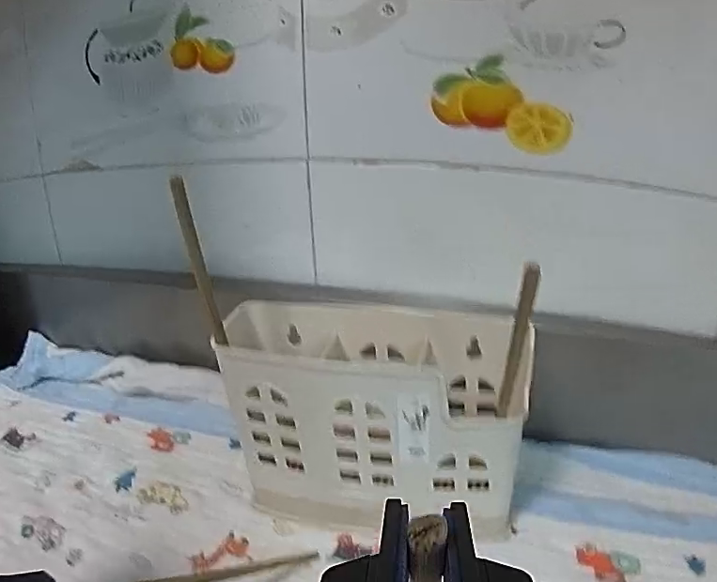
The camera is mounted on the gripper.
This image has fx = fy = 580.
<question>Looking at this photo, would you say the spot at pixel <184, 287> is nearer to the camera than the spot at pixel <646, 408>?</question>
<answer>No</answer>
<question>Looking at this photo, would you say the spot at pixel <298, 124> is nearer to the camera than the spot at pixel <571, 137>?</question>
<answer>No</answer>
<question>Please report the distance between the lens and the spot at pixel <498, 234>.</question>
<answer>424 millimetres</answer>
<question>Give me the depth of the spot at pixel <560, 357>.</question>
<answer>417 millimetres</answer>
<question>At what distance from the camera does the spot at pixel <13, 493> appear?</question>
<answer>429 millimetres</answer>
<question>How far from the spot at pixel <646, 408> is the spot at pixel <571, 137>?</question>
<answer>216 millimetres</answer>
